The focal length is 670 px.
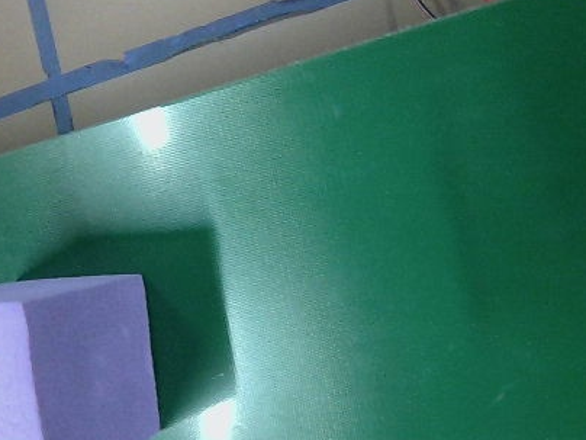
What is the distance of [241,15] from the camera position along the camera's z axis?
0.979 feet

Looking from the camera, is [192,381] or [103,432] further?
[192,381]

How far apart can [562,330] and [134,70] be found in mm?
223

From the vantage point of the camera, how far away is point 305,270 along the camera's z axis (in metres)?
0.220

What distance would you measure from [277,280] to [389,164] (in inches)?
2.09

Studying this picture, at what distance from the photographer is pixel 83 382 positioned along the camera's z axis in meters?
0.205

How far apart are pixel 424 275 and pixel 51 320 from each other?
0.370ft

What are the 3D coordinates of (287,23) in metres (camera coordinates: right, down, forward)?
(-0.002, -0.083, 0.292)

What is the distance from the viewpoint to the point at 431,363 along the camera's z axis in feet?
0.682

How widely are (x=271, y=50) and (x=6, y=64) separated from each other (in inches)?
5.65

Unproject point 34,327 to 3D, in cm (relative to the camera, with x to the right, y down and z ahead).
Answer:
(-7.3, 3.0, 18.9)

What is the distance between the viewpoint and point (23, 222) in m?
0.259

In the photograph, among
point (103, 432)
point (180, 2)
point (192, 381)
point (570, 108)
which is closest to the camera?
point (570, 108)

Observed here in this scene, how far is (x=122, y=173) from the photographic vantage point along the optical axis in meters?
0.241

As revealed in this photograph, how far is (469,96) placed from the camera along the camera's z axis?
0.199 metres

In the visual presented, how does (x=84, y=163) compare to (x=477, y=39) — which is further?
(x=84, y=163)

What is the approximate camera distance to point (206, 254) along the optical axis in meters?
0.232

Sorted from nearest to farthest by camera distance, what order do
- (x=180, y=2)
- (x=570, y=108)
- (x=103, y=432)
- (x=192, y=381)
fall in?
(x=570, y=108), (x=103, y=432), (x=192, y=381), (x=180, y=2)

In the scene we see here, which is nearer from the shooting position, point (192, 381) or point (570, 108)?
point (570, 108)

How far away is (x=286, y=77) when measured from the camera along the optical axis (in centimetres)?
21.7

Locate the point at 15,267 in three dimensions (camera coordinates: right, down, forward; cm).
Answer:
(-10.8, 1.9, 26.3)

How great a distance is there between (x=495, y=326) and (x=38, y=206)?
17.0 cm

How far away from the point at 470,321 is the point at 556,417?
0.123 feet
